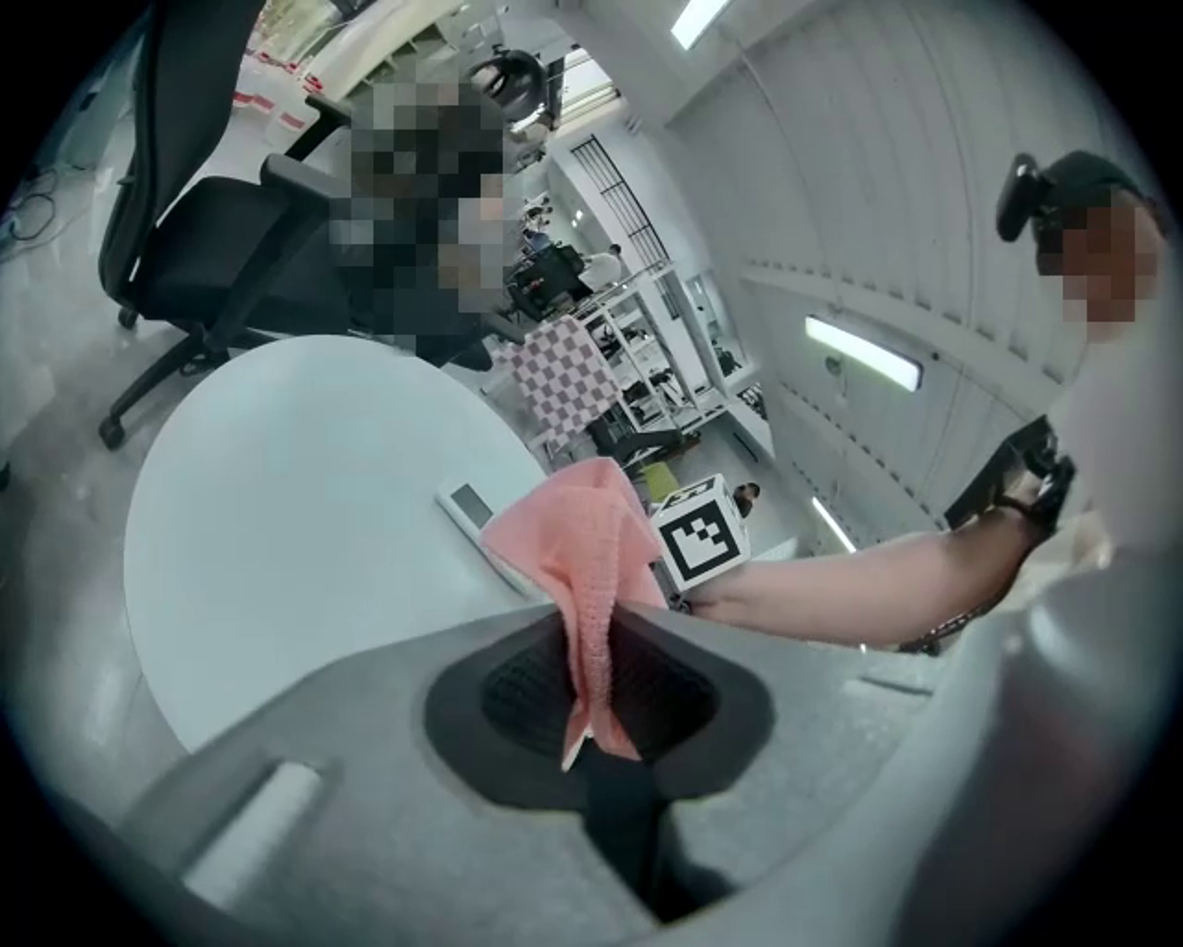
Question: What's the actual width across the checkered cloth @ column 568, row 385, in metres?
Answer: 0.56 m

